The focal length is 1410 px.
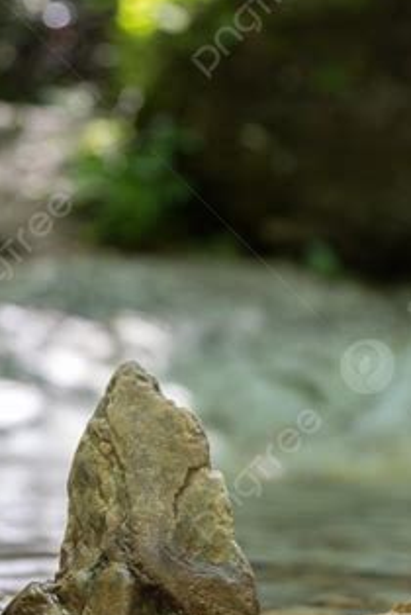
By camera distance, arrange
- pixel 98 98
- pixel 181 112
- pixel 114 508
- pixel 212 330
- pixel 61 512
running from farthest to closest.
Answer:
pixel 98 98 → pixel 181 112 → pixel 212 330 → pixel 61 512 → pixel 114 508

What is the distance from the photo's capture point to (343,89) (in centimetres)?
1175

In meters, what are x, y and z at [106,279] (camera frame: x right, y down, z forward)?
(-0.74, -0.21, 10.60)

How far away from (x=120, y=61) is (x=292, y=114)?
205cm

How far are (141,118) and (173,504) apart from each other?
1049 centimetres

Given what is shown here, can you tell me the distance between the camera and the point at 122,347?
9325mm

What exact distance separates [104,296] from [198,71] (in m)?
2.72

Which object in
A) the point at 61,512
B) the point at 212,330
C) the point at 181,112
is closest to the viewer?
the point at 61,512

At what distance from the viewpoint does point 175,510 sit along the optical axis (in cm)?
242

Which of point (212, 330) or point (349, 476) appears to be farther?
point (212, 330)

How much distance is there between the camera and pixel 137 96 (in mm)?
12776

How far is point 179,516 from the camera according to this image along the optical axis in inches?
95.4

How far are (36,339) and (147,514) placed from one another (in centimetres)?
689

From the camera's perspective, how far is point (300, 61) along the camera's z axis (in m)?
11.7

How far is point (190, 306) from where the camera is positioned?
10.3 meters

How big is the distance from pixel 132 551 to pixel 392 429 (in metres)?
6.25

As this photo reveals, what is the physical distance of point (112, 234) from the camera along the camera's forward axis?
12.2m

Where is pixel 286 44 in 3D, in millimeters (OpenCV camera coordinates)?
(660, -2151, 11716)

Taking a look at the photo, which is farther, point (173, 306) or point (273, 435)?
point (173, 306)

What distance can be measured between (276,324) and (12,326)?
6.52 feet

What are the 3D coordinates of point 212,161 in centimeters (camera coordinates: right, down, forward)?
(5, -123, 1202)

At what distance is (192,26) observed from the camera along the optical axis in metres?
12.1
